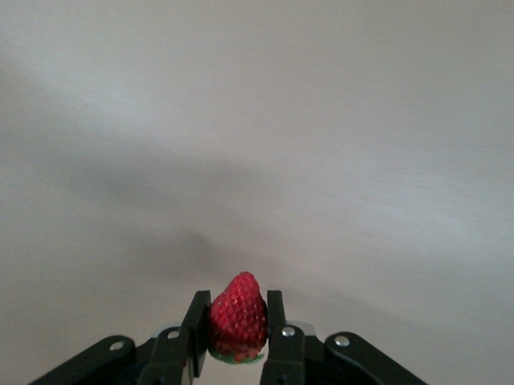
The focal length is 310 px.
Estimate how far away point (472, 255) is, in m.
0.217
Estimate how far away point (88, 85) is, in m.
0.235
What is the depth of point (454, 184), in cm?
21.7
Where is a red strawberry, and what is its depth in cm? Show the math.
Pixel: (238, 313)
Edge pixels: (238, 275), (238, 362)
Span in the image = 362 − 275 = 87 px
Actual span ≈ 3.8 cm
Distance = focal length × actual span / span in the image = 310 × 3.8 / 87 = 13.5 cm
